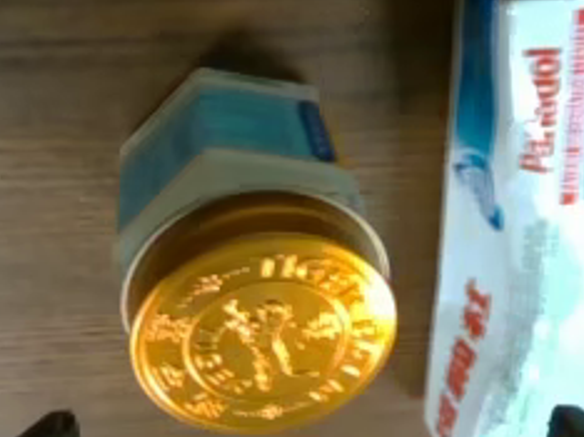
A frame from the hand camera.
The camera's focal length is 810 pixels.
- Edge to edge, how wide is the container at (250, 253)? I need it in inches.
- 1.4 in.
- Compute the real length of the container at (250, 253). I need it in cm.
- 6.0 cm.
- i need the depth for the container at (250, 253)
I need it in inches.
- 4.3 in.
